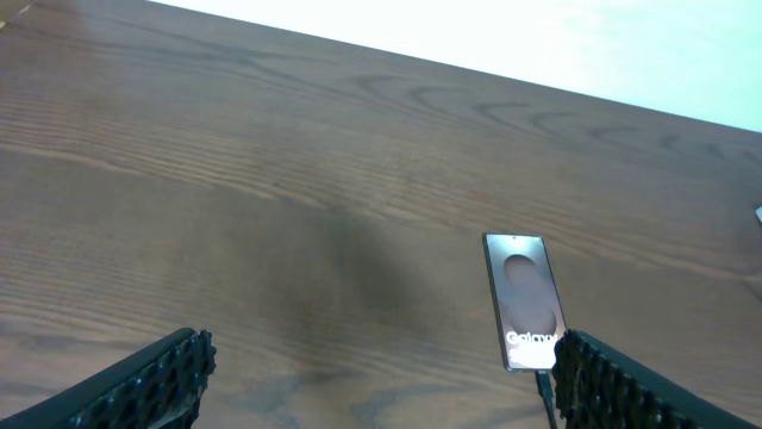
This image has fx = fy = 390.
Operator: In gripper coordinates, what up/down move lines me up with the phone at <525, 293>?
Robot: down: 20.6 cm
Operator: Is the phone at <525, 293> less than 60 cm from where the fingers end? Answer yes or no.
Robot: yes
